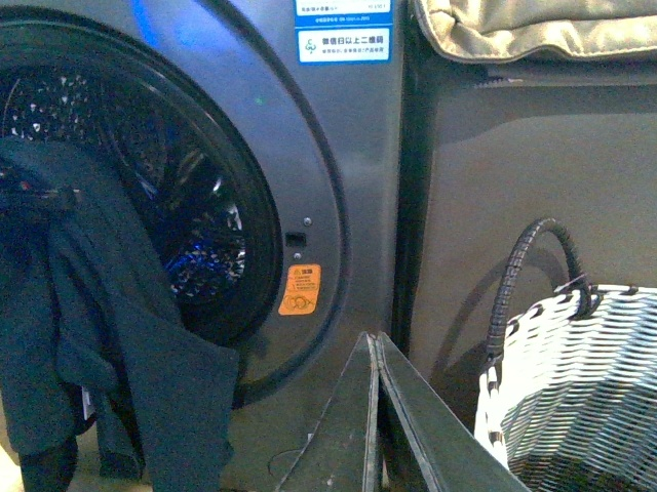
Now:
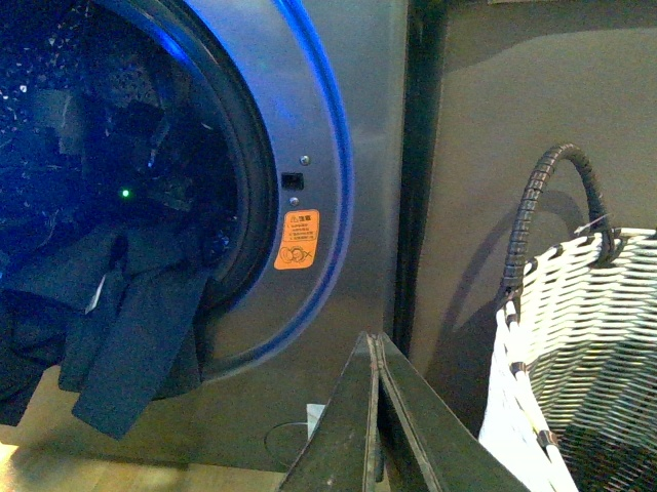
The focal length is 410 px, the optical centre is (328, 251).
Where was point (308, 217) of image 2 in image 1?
[310, 271]
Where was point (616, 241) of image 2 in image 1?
[593, 297]
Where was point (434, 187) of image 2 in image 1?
[427, 243]
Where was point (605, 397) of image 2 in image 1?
[588, 430]
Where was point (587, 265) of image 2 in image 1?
[567, 318]
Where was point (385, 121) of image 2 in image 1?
[382, 189]
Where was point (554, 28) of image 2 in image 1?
[536, 110]
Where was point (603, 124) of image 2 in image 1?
[581, 193]
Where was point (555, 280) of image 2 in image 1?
[537, 335]
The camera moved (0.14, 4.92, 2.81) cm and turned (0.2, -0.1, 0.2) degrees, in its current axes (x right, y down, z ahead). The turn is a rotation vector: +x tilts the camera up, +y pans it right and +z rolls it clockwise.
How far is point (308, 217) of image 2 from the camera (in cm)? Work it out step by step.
Same point in image 1: (310, 271)
Lens distortion: small
Corrected for the turn = (310, 271) rotated by (-0.2, 0.1, -0.2) degrees = (311, 272)
Parallax in y = 272 - 217 = 55 px
Pixels from centre = 272 - 251 = 21 px
Depth = (focal length × move down - pixels from centre × move ahead) / parallax = (410 × 4.92 - 21 × 2.81) / 55 = (2017.2 - 59.01) / 55 = 1958.19 / 55 = 35.6 cm
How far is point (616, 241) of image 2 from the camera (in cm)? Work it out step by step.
Same point in image 1: (593, 297)
Lens distortion: small
Corrected for the turn = (593, 297) rotated by (-0.2, 0.1, -0.2) degrees = (594, 298)
Parallax in y = 298 - 241 = 57 px
Pixels from centre = 298 - 251 = 47 px
Depth = (focal length × move down - pixels from centre × move ahead) / parallax = (410 × 4.92 - 47 × 2.81) / 57 = (2017.2 - 132.07) / 57 = 1885.13 / 57 = 33.1 cm
